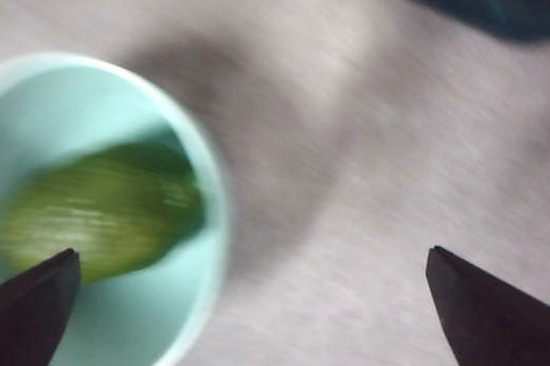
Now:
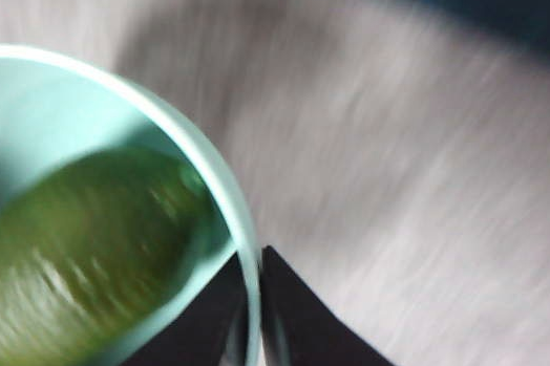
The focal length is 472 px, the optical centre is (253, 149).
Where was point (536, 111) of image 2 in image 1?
[504, 78]
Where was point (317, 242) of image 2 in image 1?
[310, 184]
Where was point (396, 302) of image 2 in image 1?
[373, 240]
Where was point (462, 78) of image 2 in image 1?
[446, 47]
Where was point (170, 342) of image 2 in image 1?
on the gripper
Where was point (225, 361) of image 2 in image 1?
on the gripper
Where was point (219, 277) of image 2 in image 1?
on the gripper
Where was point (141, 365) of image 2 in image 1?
on the gripper
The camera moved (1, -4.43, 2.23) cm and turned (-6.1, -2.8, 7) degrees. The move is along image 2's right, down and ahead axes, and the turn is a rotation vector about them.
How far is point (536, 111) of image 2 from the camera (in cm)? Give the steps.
Same point in image 1: (504, 78)
Lens distortion: small
Corrected for the turn = (504, 78) rotated by (6.1, 2.8, -7) degrees = (527, -11)
Parallax in y = -11 - 111 = -122 px
Pixels from centre = -11 - 149 = -160 px
Depth = (focal length × move down - pixels from centre × move ahead) / parallax = (472 × (-4.43) - (-160) × 2.23) / (-122) = (-2090.96 - (-356.8)) / (-122) = -1734.16 / (-122) = 14.2 cm
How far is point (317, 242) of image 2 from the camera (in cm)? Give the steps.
Same point in image 1: (310, 184)
Lens distortion: small
Corrected for the turn = (310, 184) rotated by (6.1, 2.8, -7) degrees = (334, 125)
Parallax in y = 125 - 242 = -117 px
Pixels from centre = 125 - 149 = -24 px
Depth = (focal length × move down - pixels from centre × move ahead) / parallax = (472 × (-4.43) - (-24) × 2.23) / (-117) = (-2090.96 - (-53.52)) / (-117) = -2037.44 / (-117) = 17.4 cm
